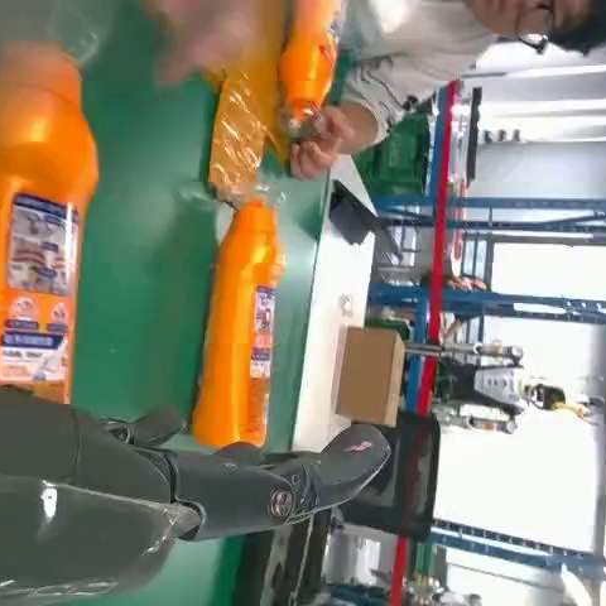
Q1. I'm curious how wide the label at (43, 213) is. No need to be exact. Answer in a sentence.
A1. It's about 37 millimeters across.

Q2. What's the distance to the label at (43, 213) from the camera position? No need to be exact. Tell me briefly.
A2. Approximately 291 millimeters.

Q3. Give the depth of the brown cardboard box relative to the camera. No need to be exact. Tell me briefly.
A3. Roughly 1259 millimeters from the viewpoint.

